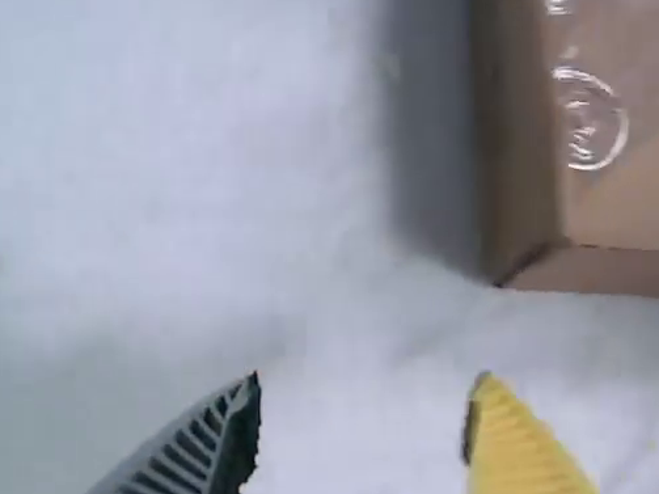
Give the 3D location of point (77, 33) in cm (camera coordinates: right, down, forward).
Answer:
(-8.5, -7.2, 20.1)

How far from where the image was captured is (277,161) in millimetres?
199

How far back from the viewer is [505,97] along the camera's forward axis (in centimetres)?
18.4

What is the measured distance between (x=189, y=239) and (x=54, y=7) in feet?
0.307

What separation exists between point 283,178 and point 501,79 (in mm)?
74

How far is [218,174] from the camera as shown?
196 mm

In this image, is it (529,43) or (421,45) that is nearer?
(529,43)

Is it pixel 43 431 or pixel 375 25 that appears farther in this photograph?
pixel 375 25

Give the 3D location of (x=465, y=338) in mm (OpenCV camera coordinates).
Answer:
(43, 29, 188)

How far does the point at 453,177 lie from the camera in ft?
0.648

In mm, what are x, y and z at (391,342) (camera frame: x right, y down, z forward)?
(19, 30, 184)

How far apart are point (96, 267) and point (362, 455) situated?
10.1 cm

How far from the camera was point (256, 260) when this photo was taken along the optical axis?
0.189 m

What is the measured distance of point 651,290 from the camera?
7.54 inches

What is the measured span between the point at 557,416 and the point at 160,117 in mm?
161

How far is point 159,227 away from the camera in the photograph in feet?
0.624

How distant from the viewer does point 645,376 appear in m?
0.191

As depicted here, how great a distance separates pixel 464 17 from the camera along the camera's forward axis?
0.216 metres

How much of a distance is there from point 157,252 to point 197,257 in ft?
0.041

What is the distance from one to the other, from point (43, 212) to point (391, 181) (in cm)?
11.3
